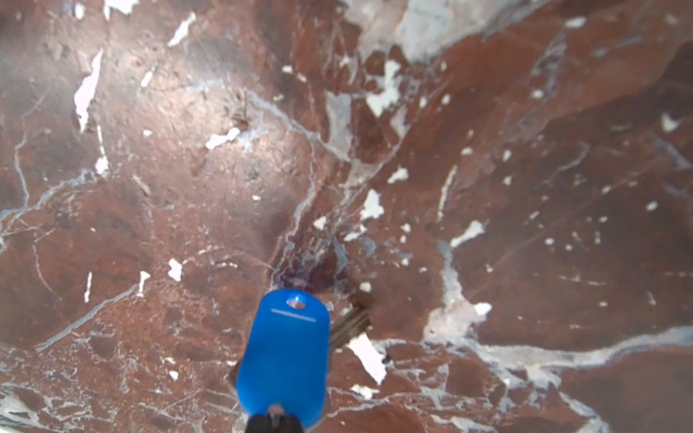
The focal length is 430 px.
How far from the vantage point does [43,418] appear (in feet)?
0.62

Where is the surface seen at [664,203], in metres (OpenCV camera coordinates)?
(0.079, -0.004, 0.126)

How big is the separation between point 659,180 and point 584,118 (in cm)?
2.7

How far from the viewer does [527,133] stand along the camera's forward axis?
0.11m

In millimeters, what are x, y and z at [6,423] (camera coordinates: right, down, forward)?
(-170, 97, 193)

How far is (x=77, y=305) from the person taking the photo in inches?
5.76

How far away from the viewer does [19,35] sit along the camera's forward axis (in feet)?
0.30

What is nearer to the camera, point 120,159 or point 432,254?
point 120,159

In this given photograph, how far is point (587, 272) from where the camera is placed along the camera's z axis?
0.455ft

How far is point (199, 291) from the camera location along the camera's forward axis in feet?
0.47

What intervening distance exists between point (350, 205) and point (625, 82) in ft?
0.22

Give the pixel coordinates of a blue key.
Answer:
[282,359]

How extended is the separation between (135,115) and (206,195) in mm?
29

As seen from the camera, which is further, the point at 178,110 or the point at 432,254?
the point at 432,254

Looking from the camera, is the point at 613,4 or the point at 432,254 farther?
the point at 432,254

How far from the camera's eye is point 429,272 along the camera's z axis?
13.8 centimetres

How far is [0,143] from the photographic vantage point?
108mm

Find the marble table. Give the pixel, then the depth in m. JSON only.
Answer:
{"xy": [533, 134], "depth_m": 0.113}

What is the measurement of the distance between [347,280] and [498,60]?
2.87 inches
